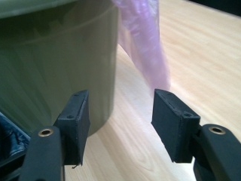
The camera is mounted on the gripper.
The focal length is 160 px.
The picture puts the bin wall at <34, 64> at a depth of thirteen centimetres.
The spot at pixel <102, 71> lies at a distance from the bin wall at <34, 64> of about seven centimetres.
Of the two, the spot at pixel <25, 121> and the spot at pixel <50, 7>, the one nearest the camera is the spot at pixel <50, 7>.
From the viewpoint of this photo, the spot at pixel <229, 113> is twenty-seven centimetres away.
A string stretched from the spot at pixel <50, 7> to the spot at pixel <229, 113> would measure twenty-eight centimetres.
The distance separating the spot at pixel <25, 121> and the spot at pixel <107, 85> is roughly eleven centimetres.
Of the spot at pixel <75, 144> and the spot at pixel <107, 85>, the camera is farther from the spot at pixel <107, 85>.
A string stretched from the spot at pixel <77, 29> to the spot at pixel <75, 144> would measure nine centimetres.
